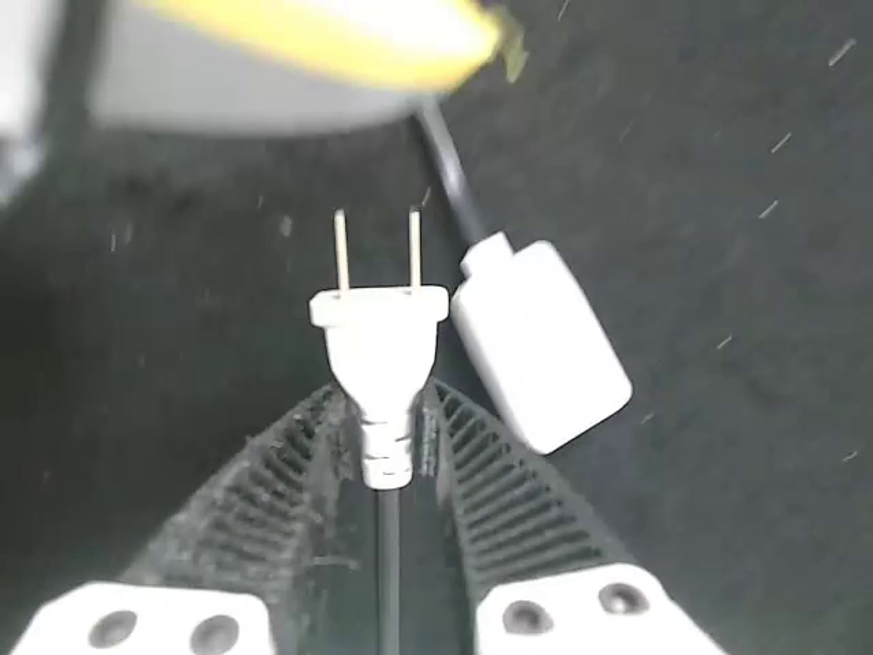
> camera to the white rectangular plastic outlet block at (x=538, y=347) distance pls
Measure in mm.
161
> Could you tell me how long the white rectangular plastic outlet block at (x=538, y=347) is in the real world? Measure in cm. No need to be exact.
6
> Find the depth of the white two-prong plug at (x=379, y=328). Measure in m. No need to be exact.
0.11
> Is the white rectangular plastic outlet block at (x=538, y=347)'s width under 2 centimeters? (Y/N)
N.
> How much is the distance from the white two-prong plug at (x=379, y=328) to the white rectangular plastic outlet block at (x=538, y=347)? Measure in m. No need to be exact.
0.06
